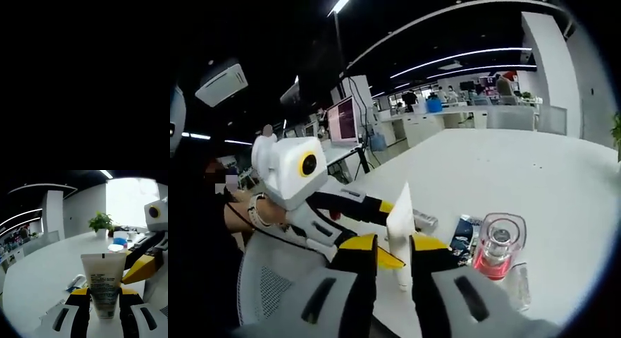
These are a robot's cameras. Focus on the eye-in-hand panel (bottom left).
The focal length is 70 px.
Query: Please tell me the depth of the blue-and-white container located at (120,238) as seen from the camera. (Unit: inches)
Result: 23.1 in
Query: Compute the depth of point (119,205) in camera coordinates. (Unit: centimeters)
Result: 169.4 cm
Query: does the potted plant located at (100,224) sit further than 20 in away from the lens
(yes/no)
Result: Yes
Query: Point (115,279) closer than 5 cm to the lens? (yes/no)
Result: No
